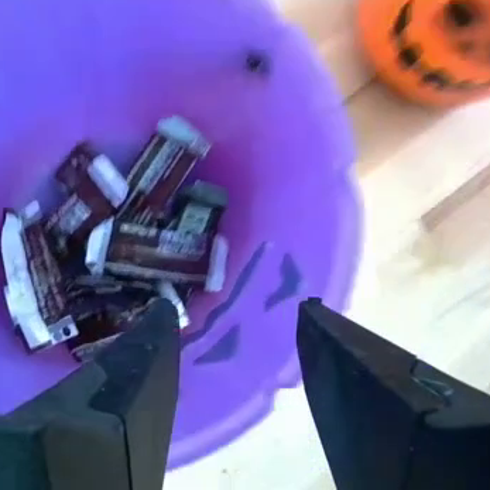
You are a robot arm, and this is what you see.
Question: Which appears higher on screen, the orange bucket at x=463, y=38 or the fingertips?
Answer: The orange bucket at x=463, y=38.

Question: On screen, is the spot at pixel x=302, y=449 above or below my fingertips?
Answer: Below.

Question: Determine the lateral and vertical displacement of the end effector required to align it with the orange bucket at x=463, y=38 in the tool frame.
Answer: Right: 11.6 cm, then up: 7.2 cm.

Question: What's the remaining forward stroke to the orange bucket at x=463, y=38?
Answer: 14.1 cm.

